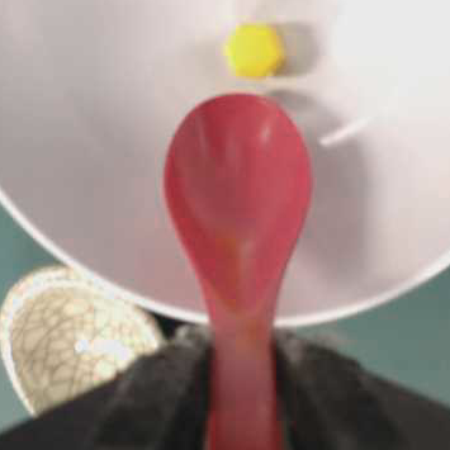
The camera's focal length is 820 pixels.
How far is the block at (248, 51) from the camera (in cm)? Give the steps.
Physical size ≈ 1.5 cm
Endpoints: (225, 51), (283, 51)
Size in pixels = 283 − 225 = 58 px
Depth = focal length × physical size / size in pixels = 820 × 1.5 / 58 = 21.2 cm
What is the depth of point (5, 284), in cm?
30.8
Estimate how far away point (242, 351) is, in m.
0.159
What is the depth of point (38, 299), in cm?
27.4
